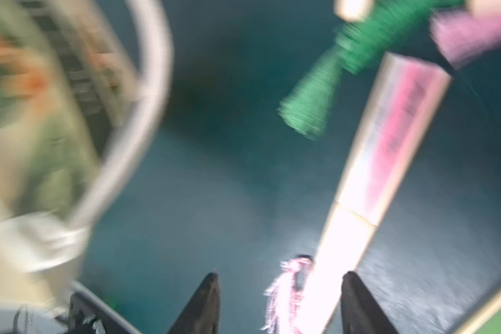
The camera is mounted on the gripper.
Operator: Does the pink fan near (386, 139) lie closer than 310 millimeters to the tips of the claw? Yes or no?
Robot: yes
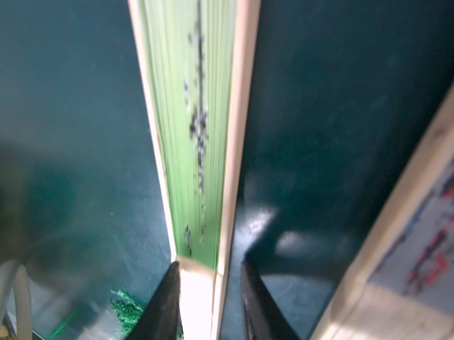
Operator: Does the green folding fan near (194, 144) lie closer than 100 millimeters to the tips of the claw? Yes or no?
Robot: yes
